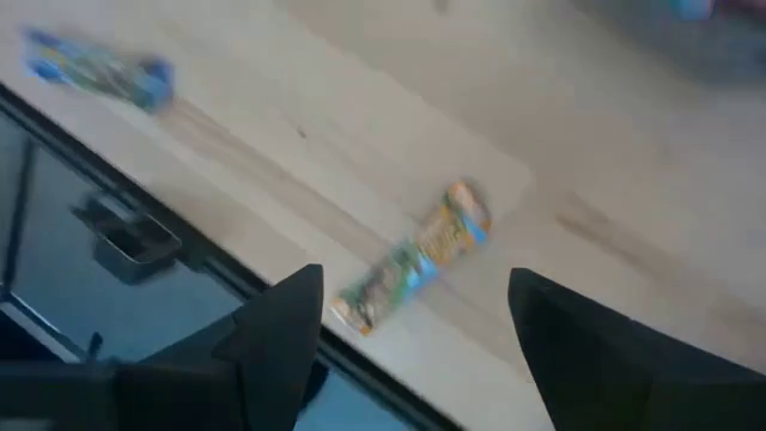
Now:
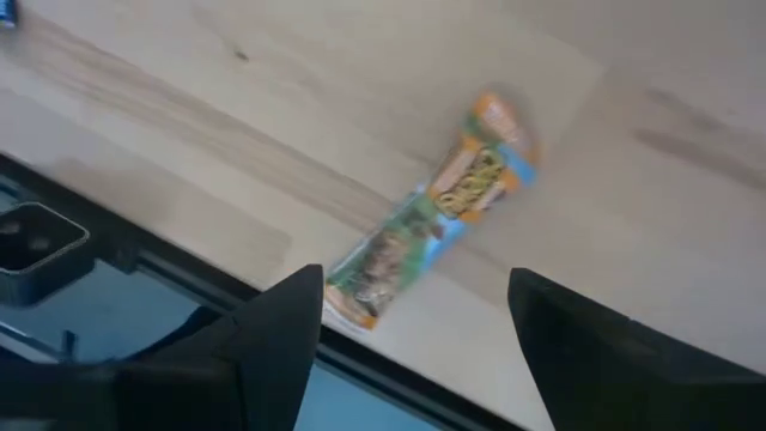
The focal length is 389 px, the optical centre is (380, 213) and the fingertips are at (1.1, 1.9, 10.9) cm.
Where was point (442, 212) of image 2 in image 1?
[423, 255]
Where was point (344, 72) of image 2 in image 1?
[368, 154]
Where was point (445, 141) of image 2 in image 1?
[430, 209]
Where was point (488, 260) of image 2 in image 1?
[455, 295]
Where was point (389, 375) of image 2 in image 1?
[372, 374]
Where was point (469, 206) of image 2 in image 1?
[441, 253]
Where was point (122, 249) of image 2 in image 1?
[194, 252]
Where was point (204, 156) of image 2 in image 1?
[267, 196]
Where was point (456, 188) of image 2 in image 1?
[433, 240]
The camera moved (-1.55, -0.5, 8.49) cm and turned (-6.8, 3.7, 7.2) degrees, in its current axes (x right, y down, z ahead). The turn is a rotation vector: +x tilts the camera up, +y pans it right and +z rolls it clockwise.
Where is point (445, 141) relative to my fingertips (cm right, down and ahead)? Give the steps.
Match in image 1: (430, 209)
Lens distortion: small
With the camera's turn undone = (430, 209) rotated by (6.8, -3.7, -7.2) degrees = (401, 158)
Disparity in x = 401 - 445 = -44 px
Pixels from centre = 401 - 380 = 21 px
Depth = (focal length × move right - pixels from centre × move ahead) / disparity = (389 × (-1.55) - 21 × 8.49) / (-44) = (-602.95 - 178.29) / (-44) = -781.24 / (-44) = 17.8 cm
Right of the camera = (x - centre x) × depth / focal length = (445 - 380) × 17.8 / 389 = 3.0 cm
Down from the camera = (y - centre y) × depth / focal length = (141 - 213) × 17.8 / 389 = -3.3 cm
Offset = (right, down, depth) - fingertips = (3.0, -3.3, 17.8) - (1.1, 1.9, 10.9) = (1.9, -5.2, 6.9) cm
Between the fingers? no
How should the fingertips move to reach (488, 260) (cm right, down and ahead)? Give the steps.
Match in image 1: (455, 295)
Lens distortion: small
With the camera's turn undone = (455, 295) rotated by (6.8, -3.7, -7.2) degrees = (435, 239)
Disparity in x = 435 - 488 = -53 px
Pixels from centre = 435 - 380 = 55 px
Depth = (focal length × move right - pixels from centre × move ahead) / disparity = (389 × (-1.55) - 55 × 8.49) / (-53) = (-602.95 - 466.95) / (-53) = -1069.9 / (-53) = 20.2 cm
Right of the camera = (x - centre x) × depth / focal length = (488 - 380) × 20.2 / 389 = 5.6 cm
Down from the camera = (y - centre y) × depth / focal length = (260 - 213) × 20.2 / 389 = 2.4 cm
Offset = (right, down, depth) - fingertips = (5.6, 2.4, 20.2) - (1.1, 1.9, 10.9) = (4.5, 0.5, 9.3) cm
Between the fingers? no
